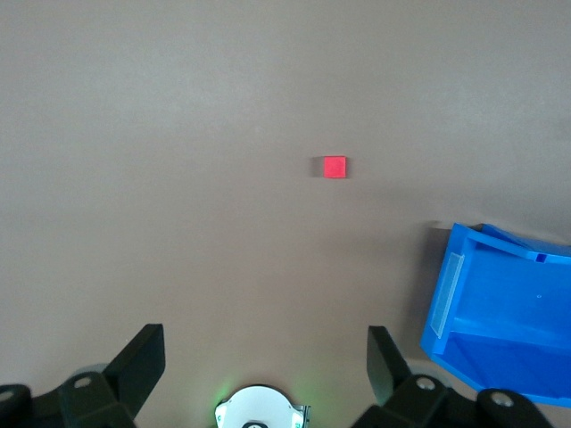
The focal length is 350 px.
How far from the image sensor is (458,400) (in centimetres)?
10.4

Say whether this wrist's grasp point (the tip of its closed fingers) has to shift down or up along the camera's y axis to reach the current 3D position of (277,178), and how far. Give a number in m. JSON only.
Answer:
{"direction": "up", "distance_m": 0.130}

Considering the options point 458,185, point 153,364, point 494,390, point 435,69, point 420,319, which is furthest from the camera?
point 420,319

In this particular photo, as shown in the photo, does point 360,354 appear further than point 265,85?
Yes

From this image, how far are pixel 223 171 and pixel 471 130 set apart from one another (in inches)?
16.53

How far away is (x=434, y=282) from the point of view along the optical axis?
0.630m

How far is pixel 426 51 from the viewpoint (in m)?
0.538

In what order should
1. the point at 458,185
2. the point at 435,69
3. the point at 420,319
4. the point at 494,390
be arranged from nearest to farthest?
the point at 494,390 < the point at 435,69 < the point at 458,185 < the point at 420,319

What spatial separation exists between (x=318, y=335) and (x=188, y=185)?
0.374 m

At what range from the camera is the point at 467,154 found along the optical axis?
572 millimetres

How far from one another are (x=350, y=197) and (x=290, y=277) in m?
0.184

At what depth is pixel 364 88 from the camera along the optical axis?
0.556 metres

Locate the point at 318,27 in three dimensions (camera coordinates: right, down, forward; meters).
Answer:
(0.047, -0.299, 0.538)

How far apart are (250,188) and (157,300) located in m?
0.289

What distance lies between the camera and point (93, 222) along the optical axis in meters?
0.639

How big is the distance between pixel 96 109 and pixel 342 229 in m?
0.474

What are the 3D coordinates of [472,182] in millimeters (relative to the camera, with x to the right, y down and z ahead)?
(312, -60, 583)

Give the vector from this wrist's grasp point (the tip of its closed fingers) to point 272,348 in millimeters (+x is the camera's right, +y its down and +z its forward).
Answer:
(-21, 195, 515)

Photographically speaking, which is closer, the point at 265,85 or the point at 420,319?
the point at 265,85

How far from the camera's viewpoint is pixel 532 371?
579 mm

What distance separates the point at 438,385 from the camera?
0.340 ft

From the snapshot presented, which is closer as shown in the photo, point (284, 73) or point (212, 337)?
point (284, 73)

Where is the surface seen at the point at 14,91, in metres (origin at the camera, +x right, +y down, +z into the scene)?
(-0.472, -0.218, 0.592)

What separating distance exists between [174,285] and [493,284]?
595mm

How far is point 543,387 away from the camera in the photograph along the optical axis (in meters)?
0.545

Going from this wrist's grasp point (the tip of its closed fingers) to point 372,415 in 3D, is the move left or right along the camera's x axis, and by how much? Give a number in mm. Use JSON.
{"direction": "right", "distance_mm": 31}

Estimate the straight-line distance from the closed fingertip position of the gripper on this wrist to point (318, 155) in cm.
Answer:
45.9
